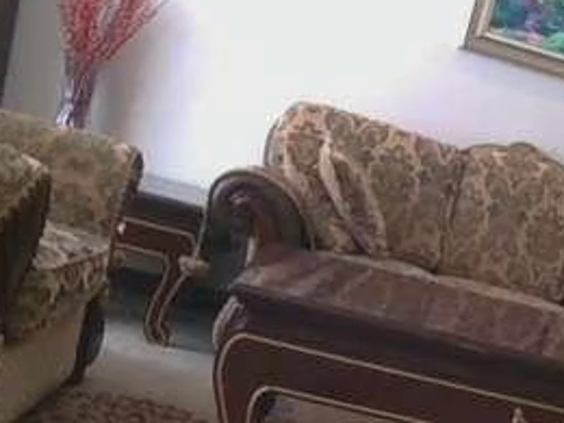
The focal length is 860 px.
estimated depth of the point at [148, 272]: 364.9cm
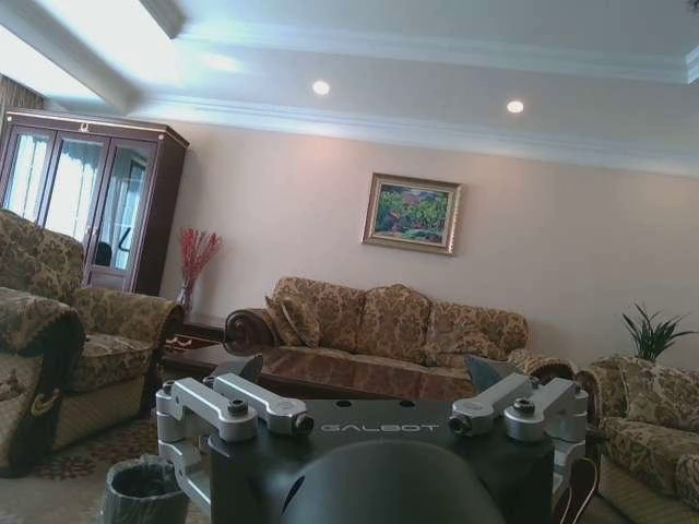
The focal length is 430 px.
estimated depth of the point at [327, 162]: 391.4cm
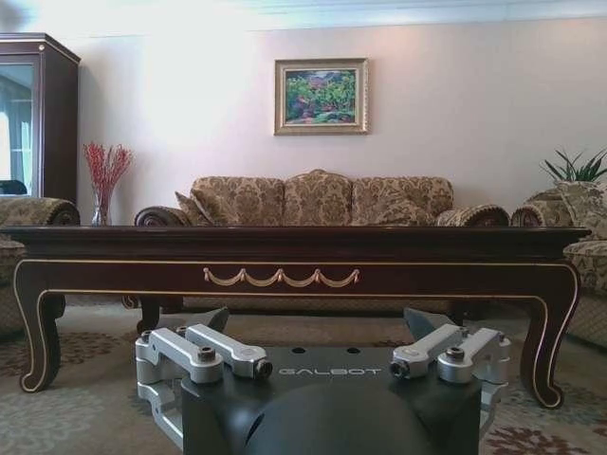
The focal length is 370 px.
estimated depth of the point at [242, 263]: 108.9cm
